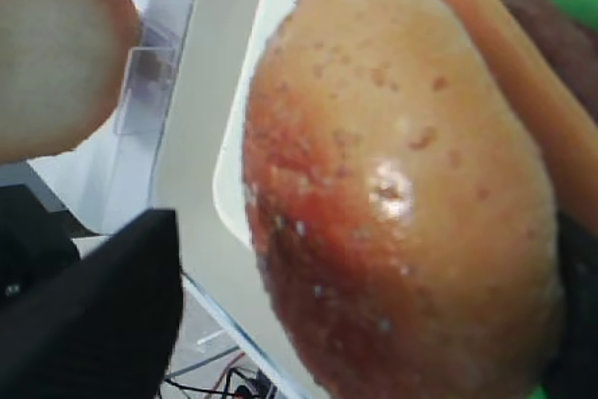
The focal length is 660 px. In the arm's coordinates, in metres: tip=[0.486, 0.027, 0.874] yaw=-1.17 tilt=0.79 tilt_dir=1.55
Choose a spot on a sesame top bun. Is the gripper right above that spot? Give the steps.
Sesame top bun: pixel (388, 202)
Going straight down, the gripper lands at: (348, 250)
Error right in the image ~ 0.025 m
Error up in the image ~ 0.015 m
Image right, in the arm's axes = (cos(yaw), sin(yaw)) = (cos(-1.17), sin(-1.17)) = (0.390, -0.921)
Image up, in the arm's axes = (-sin(yaw), cos(yaw)) = (0.921, 0.390)
Move = error right * image right + error up * image up = 0.025 * (0.390, -0.921) + 0.015 * (0.921, 0.390) = (0.024, -0.017) m
New position = tip + move = (0.486, 0.027) + (0.024, -0.017) = (0.510, 0.010) m
Distance to move = sqrt(0.024**2 + (-0.017)**2) = 0.029 m
Lined up (within 0.02 m)? 0.029 >= 0.02, so no
